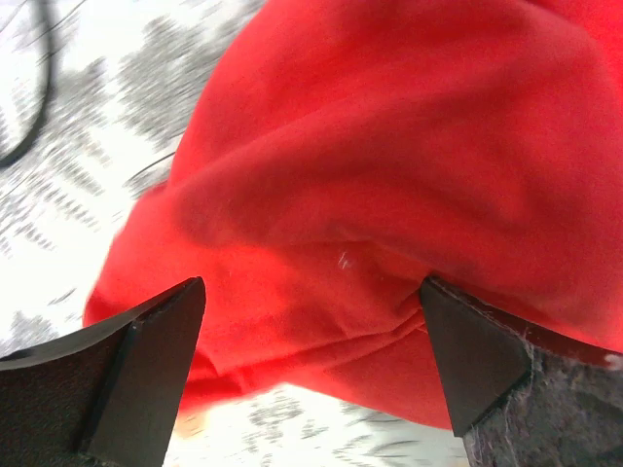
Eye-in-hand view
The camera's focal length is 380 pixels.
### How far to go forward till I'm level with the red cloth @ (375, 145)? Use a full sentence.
In the pointing direction, the distance still to close between the jaws and the red cloth @ (375, 145) is 2.4 cm.

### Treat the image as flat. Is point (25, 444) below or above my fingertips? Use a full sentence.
In the image, point (25, 444) is below the fingertips.

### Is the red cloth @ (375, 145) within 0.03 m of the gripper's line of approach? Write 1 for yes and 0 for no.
0

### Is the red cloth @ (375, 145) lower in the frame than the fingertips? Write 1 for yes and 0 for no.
0.

